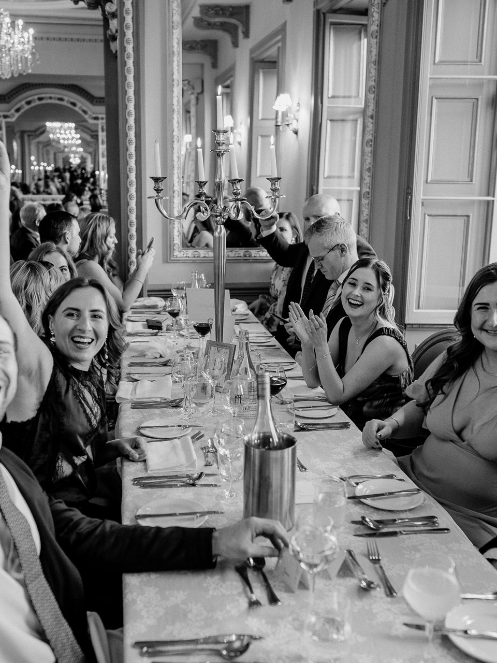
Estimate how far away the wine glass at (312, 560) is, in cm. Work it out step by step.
Opposite edges: (331, 533), (302, 628)
Real span ≈ 18.0 cm
Apparent span = sqrt((331 - 302)^2 + (628 - 533)^2) = 99 px
Focal length ≈ 680 px
Distance = focal length * real span / apparent span = 680 * 18.0 / 99 = 123.6 cm
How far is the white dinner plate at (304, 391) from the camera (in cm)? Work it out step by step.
Opposite edges: (282, 391), (324, 390)
Real span ≈ 16.1 cm
Apparent span = sqrt((324 - 282)^2 + (391 - 390)^2) = 42 px
Distance = focal length * real span / apparent span = 680 * 16.1 / 42 = 260.7 cm
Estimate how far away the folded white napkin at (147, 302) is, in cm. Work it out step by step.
Opposite edges: (131, 304), (164, 305)
Real span ≈ 22.2 cm
Apparent span = sqrt((164 - 131)^2 + (305 - 304)^2) = 33 px
Distance = focal length * real span / apparent span = 680 * 22.2 / 33 = 457.5 cm
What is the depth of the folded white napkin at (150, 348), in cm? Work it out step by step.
Opposite edges: (126, 349), (176, 349)
Real span ≈ 23.2 cm
Apparent span = 176 - 126 = 50 px
Distance = focal length * real span / apparent span = 680 * 23.2 / 50 = 315.5 cm
